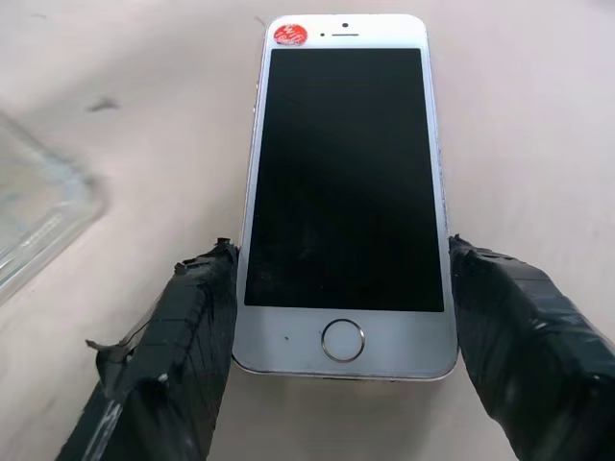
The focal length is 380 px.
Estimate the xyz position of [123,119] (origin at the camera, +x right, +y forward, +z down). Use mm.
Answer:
(-60, 126, -37)

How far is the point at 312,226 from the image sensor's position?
103mm

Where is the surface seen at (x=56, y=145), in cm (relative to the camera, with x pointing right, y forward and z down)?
(-7.8, 11.8, -2.6)

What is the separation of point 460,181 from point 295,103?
2.20 inches

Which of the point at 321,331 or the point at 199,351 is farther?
the point at 321,331

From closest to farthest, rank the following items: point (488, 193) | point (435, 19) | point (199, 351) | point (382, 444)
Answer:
point (199, 351) → point (382, 444) → point (488, 193) → point (435, 19)

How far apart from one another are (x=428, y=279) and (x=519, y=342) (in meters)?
0.03

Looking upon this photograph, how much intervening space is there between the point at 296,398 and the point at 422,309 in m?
0.04

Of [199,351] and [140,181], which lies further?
[140,181]

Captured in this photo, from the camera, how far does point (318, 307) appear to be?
9.5 cm

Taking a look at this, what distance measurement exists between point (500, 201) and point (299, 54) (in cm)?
8.0

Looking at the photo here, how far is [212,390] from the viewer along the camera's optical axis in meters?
0.07

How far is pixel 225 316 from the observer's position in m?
0.09

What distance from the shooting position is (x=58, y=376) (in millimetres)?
90

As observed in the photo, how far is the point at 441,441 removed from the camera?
0.09 meters

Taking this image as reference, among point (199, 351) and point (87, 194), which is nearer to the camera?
point (199, 351)

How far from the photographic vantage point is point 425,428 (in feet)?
0.29

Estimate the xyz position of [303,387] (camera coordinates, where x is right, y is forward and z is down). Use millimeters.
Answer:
(0, 92, 38)

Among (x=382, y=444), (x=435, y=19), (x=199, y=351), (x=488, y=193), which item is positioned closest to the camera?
(x=199, y=351)

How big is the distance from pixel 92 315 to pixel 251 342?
42 mm

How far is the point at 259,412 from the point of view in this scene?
8.8 centimetres

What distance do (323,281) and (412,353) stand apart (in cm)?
2.7

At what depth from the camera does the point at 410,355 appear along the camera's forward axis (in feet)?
0.29
